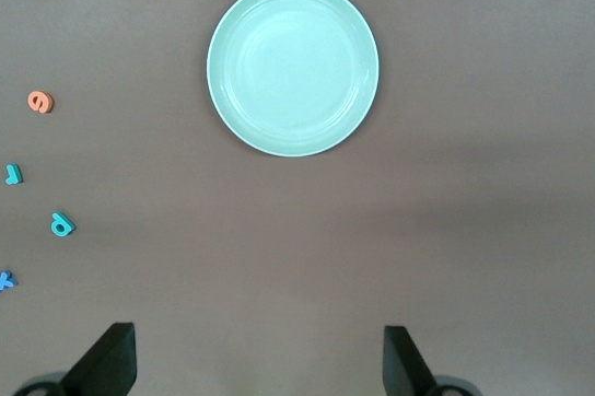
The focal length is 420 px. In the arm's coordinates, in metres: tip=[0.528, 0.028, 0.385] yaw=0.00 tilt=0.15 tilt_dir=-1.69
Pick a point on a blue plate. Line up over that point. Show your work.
Blue plate: at (292, 65)
Spot straight below the gripper: (284, 152)
Error right in the picture ≈ 0.011 m
Error up in the picture ≈ 0.103 m
Picture right, in the arm's axes = (cos(yaw), sin(yaw)) = (cos(0.00), sin(0.00)) = (1.000, 0.000)
Picture up, in the arm's axes = (-sin(yaw), cos(yaw)) = (0.000, 1.000)
Move = error right × picture right + error up × picture up = 0.011 × (1.000, 0.000) + 0.103 × (0.000, 1.000) = (0.011, 0.103) m
New position = tip + move = (0.528, 0.028) + (0.011, 0.103) = (0.539, 0.131) m
Length of the move = √(0.011² + 0.103²) = 0.104 m
Already lined up (within 0.02 m)? 0.104 ≥ 0.02, so no
